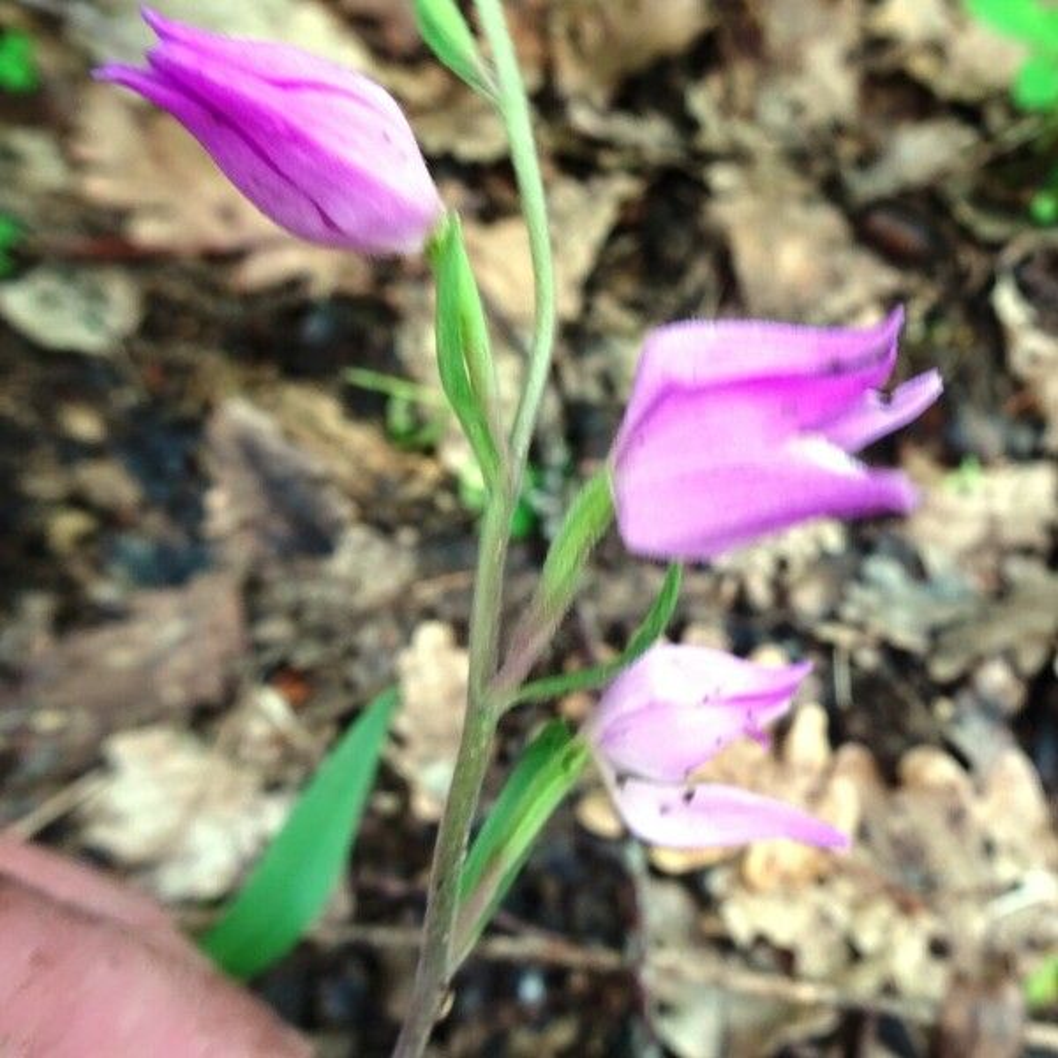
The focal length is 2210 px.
Operator: From the camera, how far is the narrow lanceolate leaf @ (302, 852)?
Robot: 18.0 cm
Operator: Width of the pink flower @ (293, 136) greater than 2 cm? Reply YES or NO.
Robot: NO
Operator: Next: overall length of the pink flower @ (293, 136).
Robot: 2.1 cm
Operator: wondering how long the flower cluster is
Robot: 6.5 cm
